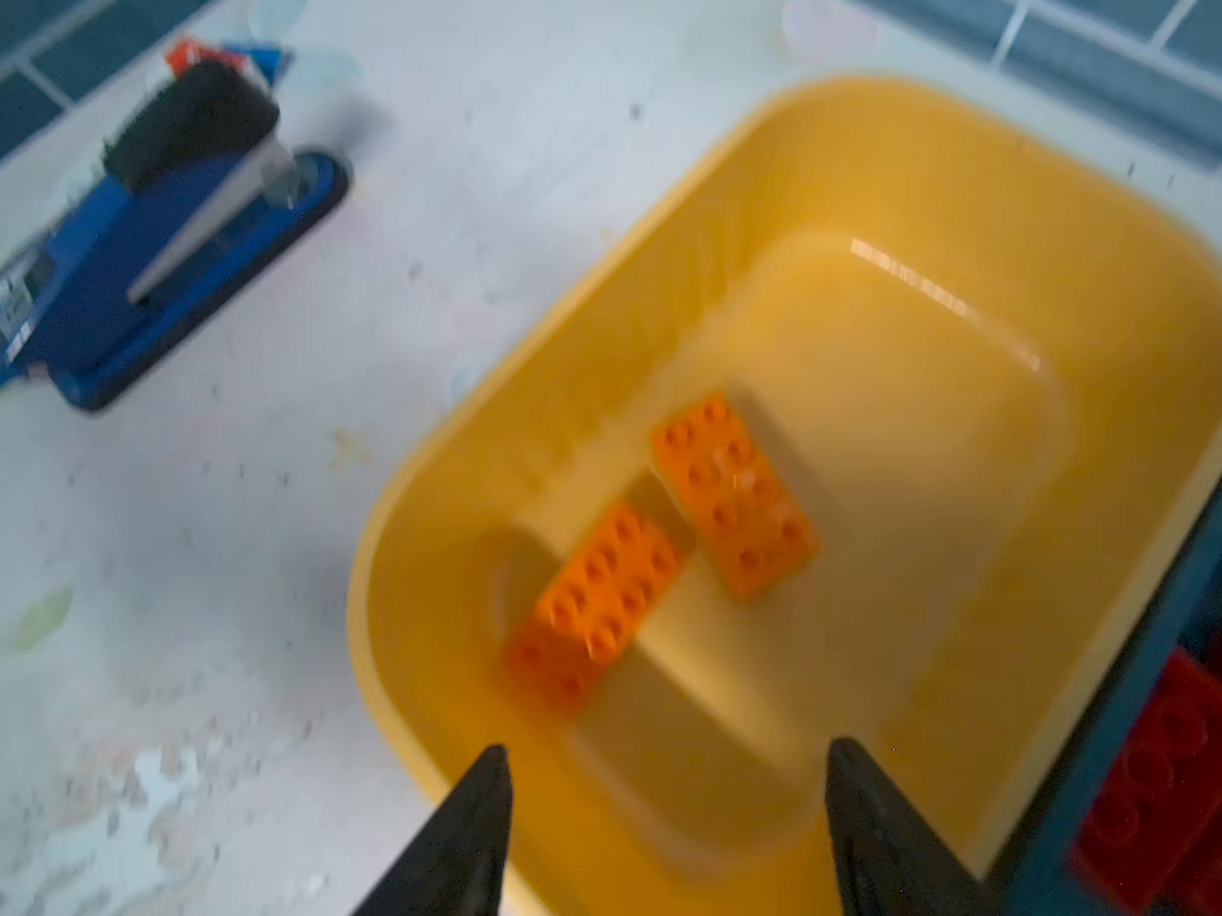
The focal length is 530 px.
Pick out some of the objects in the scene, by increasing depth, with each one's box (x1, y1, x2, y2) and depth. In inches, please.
1. orange toy brick: [503, 619, 603, 712]; 6.9 in
2. orange toy brick: [651, 394, 819, 600]; 7.0 in
3. orange toy brick: [534, 501, 684, 666]; 7.1 in

